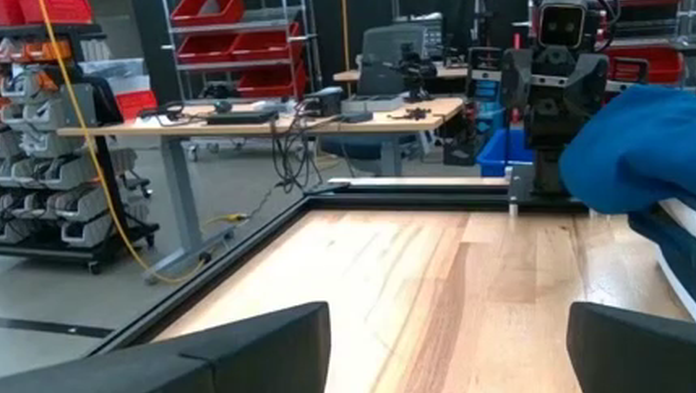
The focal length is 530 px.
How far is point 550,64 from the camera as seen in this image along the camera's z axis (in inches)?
21.49

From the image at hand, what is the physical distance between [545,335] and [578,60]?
0.945ft

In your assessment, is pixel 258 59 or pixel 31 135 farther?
pixel 258 59

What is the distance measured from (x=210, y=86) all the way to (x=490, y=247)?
425.7cm

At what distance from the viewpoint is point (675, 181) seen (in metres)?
0.327

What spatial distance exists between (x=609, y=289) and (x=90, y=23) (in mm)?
2794

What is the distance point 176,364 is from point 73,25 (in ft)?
9.393

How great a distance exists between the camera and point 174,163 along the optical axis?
8.846ft

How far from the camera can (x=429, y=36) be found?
277.7 cm

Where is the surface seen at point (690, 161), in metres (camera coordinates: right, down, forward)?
(0.219, -0.023, 0.315)

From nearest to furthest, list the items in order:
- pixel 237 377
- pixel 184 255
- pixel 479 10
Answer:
pixel 237 377, pixel 184 255, pixel 479 10

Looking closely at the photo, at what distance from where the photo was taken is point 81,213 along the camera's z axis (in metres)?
2.675

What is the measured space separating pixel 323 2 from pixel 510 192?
3.779m

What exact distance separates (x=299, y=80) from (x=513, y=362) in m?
4.118

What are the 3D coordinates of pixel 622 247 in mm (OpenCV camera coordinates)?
(317, 58, 571)

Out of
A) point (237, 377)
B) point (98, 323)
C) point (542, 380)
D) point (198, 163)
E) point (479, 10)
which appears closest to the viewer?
point (237, 377)

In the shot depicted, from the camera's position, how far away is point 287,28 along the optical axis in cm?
421.2

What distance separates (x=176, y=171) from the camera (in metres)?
2.712

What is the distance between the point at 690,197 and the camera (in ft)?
1.092

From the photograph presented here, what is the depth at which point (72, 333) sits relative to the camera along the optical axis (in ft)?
7.195

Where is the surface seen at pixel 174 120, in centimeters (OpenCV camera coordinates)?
(-73.9, -32.0, 239.9)

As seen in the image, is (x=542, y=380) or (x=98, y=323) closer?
(x=542, y=380)
